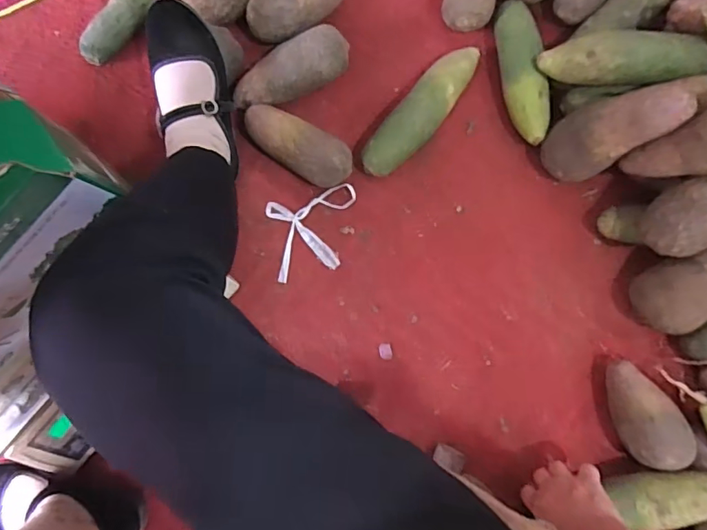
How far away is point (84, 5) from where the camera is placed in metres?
0.681

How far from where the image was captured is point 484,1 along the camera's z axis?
0.653 meters

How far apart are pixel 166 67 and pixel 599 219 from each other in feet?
1.900

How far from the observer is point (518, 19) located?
0.662m

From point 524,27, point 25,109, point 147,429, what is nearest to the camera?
point 147,429

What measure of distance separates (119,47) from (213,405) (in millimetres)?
577

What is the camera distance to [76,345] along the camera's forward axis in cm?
24.7

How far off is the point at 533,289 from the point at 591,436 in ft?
0.642

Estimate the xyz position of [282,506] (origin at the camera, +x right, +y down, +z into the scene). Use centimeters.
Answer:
(-4.9, 15.6, 33.4)

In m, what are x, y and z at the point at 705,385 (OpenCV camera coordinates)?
(0.421, 0.142, 0.688)

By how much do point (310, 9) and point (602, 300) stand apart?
21.68 inches

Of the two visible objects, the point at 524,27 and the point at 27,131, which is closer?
the point at 27,131

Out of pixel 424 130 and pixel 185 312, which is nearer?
pixel 185 312

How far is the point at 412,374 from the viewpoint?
688 mm

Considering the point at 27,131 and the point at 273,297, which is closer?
the point at 27,131

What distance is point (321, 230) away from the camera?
68.7 cm

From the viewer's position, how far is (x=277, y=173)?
0.669m

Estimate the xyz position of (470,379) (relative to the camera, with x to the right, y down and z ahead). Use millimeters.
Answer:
(146, 146, 693)

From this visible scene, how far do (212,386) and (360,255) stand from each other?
0.400m

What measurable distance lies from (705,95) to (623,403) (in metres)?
0.365

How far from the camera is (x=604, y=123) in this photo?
0.608 meters

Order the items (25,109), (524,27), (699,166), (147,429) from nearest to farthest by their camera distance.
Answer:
1. (147,429)
2. (25,109)
3. (699,166)
4. (524,27)

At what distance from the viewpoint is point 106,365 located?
0.856 ft
